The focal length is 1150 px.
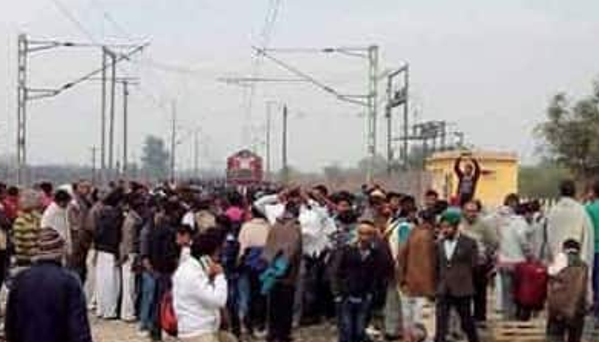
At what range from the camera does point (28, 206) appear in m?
14.5

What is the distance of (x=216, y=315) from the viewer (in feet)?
28.3

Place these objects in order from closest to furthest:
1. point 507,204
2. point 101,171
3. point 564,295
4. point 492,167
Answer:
point 564,295
point 507,204
point 492,167
point 101,171

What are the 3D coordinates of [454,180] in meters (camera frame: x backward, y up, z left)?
(-25.40, -0.21, -3.39)

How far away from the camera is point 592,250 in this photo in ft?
43.5

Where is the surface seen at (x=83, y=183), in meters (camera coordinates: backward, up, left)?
(-18.10, -0.19, 3.43)

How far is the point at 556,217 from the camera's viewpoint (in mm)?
13267

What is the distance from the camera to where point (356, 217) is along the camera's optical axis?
13.5 m

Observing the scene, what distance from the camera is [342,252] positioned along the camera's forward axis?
11.7 metres

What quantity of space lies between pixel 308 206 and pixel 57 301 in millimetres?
8039

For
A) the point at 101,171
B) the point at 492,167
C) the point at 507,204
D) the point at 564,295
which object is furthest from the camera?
the point at 101,171

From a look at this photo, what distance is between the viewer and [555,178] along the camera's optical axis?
47.8m

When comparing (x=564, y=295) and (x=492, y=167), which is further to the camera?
(x=492, y=167)

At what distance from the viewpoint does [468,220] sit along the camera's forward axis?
1412cm

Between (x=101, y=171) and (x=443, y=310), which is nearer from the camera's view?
(x=443, y=310)

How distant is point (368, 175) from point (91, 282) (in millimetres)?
19884

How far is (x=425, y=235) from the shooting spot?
12747mm

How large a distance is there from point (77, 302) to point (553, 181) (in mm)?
43076

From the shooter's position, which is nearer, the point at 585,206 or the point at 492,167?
the point at 585,206

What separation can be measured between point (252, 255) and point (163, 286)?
43.5 inches

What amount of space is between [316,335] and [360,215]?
1727 millimetres

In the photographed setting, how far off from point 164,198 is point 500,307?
4.74m

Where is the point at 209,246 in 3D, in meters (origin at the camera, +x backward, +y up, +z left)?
(-8.61, -0.56, 0.68)
